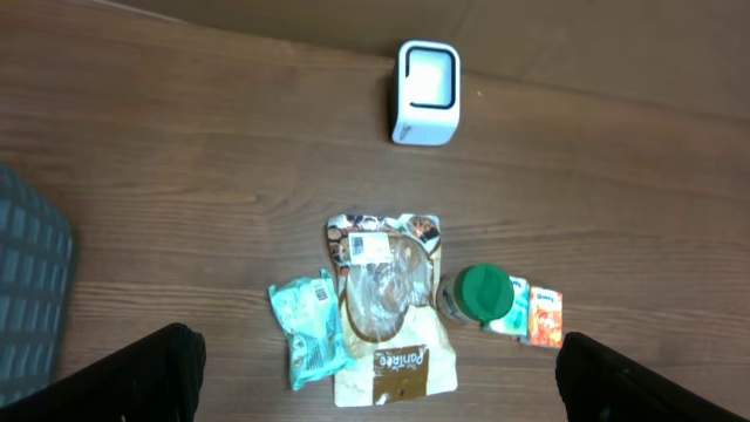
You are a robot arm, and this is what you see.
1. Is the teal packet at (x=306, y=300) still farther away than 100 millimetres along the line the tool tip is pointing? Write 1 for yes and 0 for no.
1
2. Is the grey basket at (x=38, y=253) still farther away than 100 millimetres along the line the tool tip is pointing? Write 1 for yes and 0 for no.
1
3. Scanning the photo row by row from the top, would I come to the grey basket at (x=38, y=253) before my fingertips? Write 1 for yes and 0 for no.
1
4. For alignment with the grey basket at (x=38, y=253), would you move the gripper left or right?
left
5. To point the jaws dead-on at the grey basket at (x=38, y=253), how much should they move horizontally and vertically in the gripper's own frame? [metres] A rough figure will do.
left 0.30 metres / down 0.11 metres
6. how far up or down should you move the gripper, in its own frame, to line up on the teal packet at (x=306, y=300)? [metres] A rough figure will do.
down 0.22 metres
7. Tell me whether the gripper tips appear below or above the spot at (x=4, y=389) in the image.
above
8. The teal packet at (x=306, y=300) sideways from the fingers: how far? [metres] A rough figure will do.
left 0.08 metres
